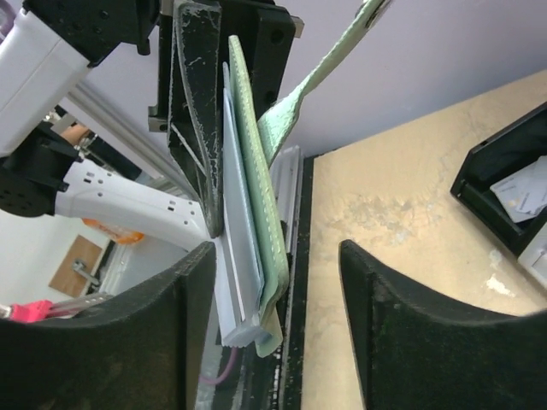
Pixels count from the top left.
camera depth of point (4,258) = 2274 millimeters
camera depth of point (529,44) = 504 millimeters
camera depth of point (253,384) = 476 millimeters
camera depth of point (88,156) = 1180 millimeters
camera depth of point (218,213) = 194 millimeters
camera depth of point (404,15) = 501 millimeters
